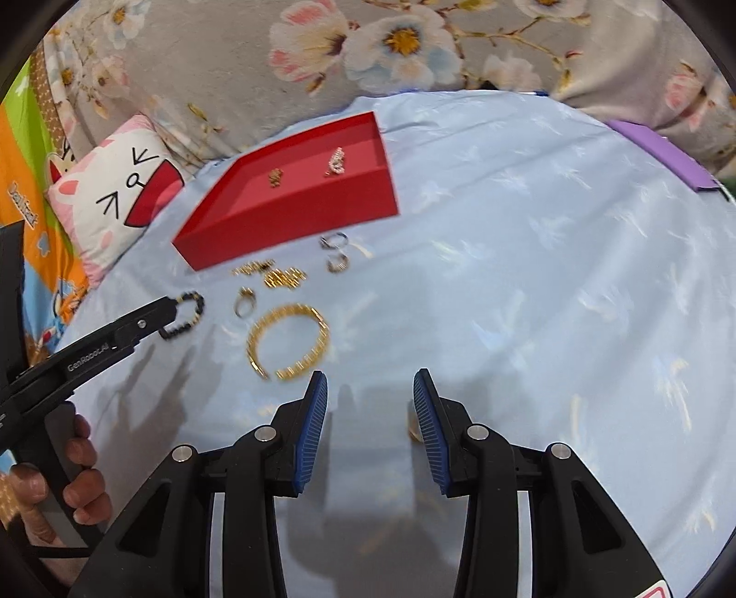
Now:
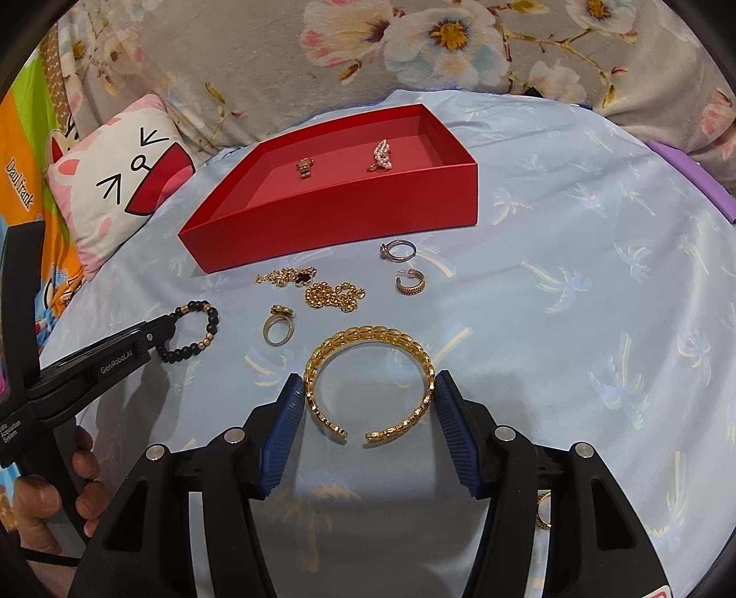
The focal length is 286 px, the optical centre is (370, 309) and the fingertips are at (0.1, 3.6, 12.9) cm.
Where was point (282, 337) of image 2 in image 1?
[247, 311]
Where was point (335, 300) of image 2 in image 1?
[285, 282]
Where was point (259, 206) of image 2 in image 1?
[238, 213]
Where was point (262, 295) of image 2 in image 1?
[235, 283]
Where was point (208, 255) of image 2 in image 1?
[196, 256]
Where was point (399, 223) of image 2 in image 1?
[341, 218]
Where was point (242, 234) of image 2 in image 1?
[220, 238]
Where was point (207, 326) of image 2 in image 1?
[196, 309]
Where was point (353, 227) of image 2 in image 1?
[309, 224]
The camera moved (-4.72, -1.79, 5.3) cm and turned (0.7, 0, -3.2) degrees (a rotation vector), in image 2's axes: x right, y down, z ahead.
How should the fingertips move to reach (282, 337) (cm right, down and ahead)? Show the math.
Match in image 1: (247, 311)
Lens distortion: too large to triangulate
Depth by eye ≈ 16.5 cm
Right of the camera = (x - centre x) × depth / focal length = (282 - 370) × 16.5 / 286 = -5.1 cm
Down from the camera = (y - centre y) × depth / focal length = (337 - 309) × 16.5 / 286 = 1.6 cm
From the fingertips = (right, down, depth) - fingertips = (-5.1, 1.6, 16.5) - (0.1, 3.6, 12.9) = (-5.2, -2.0, 3.6) cm
Between the fingers? no
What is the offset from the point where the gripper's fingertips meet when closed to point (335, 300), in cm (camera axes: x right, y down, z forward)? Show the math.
Match in image 1: (285, 282)
Lens distortion: too large to triangulate
Depth by eye ≈ 17.4 cm
Right of the camera = (x - centre x) × depth / focal length = (335 - 370) × 17.4 / 286 = -2.1 cm
Down from the camera = (y - centre y) × depth / focal length = (300 - 309) × 17.4 / 286 = -0.5 cm
From the fingertips = (right, down, depth) - fingertips = (-2.1, -0.5, 17.4) - (0.1, 3.6, 12.9) = (-2.2, -4.1, 4.5) cm
Between the fingers? no
